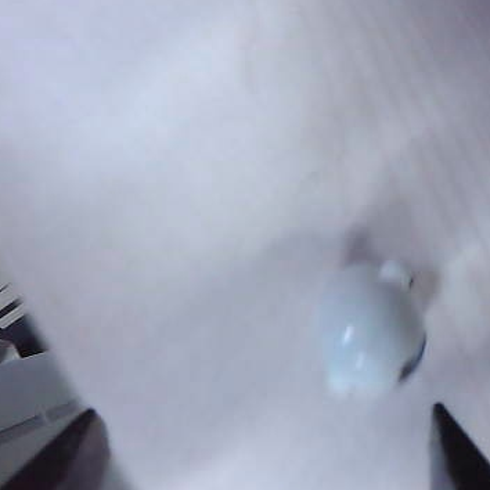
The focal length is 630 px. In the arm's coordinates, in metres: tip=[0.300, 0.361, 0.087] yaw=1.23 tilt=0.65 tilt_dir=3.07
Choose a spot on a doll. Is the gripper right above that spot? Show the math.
Doll: pixel (371, 327)
Where the gripper would land: (337, 347)
Offset right in the image ≈ 0.012 m
Offset up in the image ≈ 0.011 m
Image right, in the arm's axes = (cos(yaw), sin(yaw)) = (cos(1.23), sin(1.23)) = (0.334, 0.942)
Image up, in the arm's axes = (-sin(yaw), cos(yaw)) = (-0.942, 0.334)
Move = offset right · image right + offset up · image up = 0.012 · (0.334, 0.942) + 0.011 · (-0.942, 0.334) = (-0.006, 0.015) m
New position = tip + move = (0.300, 0.361) + (-0.006, 0.015) = (0.294, 0.376) m
Length of the move = √((-0.006)² + 0.015²) = 0.016 m
Lined up (within 0.02 m)? 0.016 < 0.02, so yes
